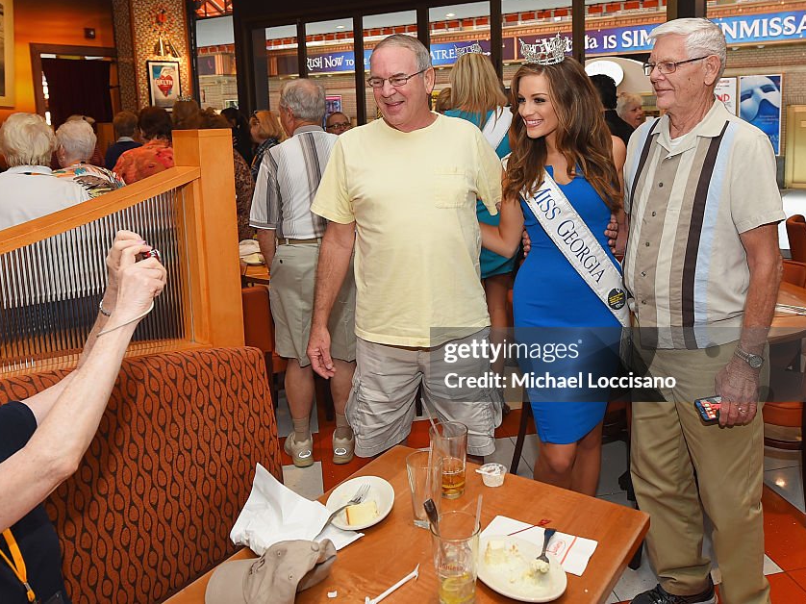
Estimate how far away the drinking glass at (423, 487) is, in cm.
154.2
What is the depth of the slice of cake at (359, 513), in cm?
158.0
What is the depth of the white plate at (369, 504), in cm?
167.3
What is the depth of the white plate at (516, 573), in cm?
134.3
